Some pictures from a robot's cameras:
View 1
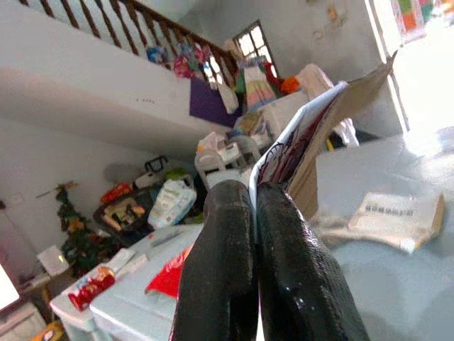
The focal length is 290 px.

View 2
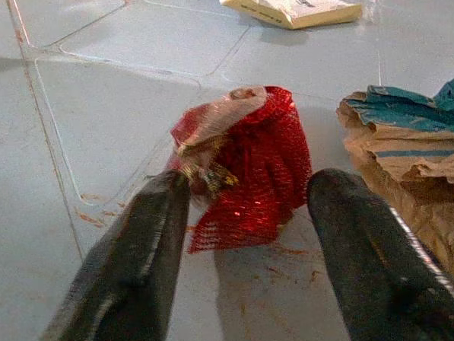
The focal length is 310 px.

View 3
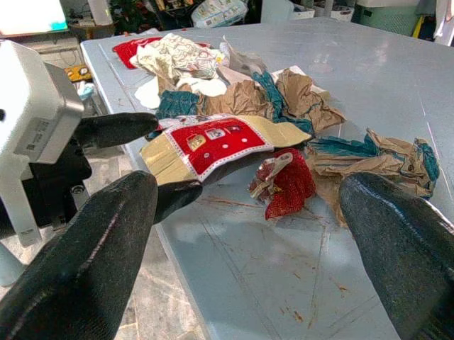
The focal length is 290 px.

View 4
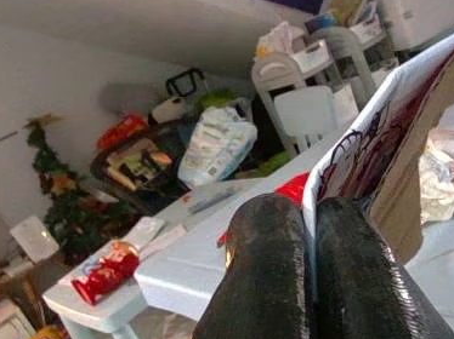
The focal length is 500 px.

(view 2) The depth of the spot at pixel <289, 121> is 118 millimetres.
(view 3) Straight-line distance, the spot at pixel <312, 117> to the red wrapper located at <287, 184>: 122 millimetres.
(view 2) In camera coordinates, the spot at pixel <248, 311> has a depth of 96 millimetres.
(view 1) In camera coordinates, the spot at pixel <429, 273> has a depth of 273 millimetres.
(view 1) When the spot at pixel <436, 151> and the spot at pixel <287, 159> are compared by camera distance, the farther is the spot at pixel <436, 151>.
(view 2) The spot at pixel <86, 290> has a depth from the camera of 61 millimetres.
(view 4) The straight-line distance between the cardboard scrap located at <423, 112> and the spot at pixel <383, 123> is 15 millimetres.
